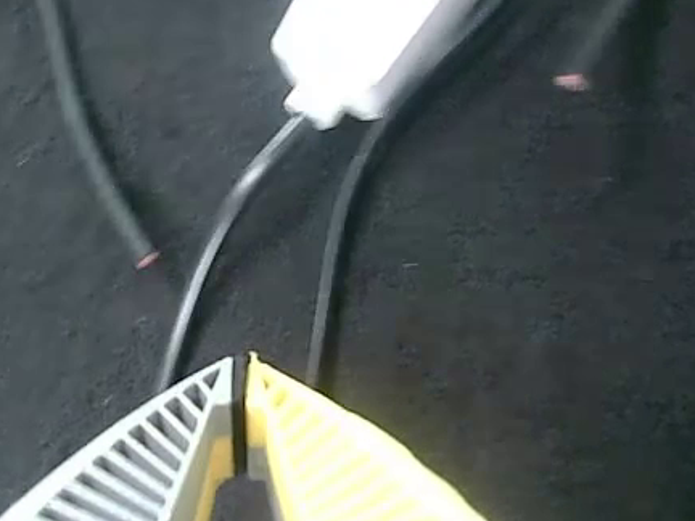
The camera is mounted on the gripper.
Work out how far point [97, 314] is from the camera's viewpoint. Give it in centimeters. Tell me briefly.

The z-distance from the camera to point [97, 314] is 17.5 cm.

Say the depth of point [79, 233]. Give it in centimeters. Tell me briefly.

Relative to the camera, point [79, 233] sits at a depth of 18.2 cm.

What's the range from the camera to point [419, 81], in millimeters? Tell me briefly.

The depth of point [419, 81] is 169 mm.

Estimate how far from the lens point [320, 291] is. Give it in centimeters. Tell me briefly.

Point [320, 291] appears at a camera distance of 16.3 cm.

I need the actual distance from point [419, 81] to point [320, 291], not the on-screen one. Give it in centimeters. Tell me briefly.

The direct distance between point [419, 81] and point [320, 291] works out to 5.3 cm.

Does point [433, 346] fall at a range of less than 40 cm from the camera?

yes

